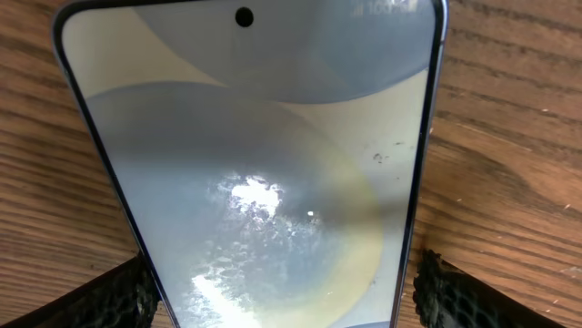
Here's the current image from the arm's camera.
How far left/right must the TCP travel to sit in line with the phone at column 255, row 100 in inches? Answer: From here, 0.3 in left.
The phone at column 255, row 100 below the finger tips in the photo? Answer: No.
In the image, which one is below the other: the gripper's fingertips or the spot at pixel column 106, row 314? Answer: The spot at pixel column 106, row 314 appears below the gripper's fingertips in the image.
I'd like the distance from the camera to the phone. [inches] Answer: Somewhere near 2.7 in.
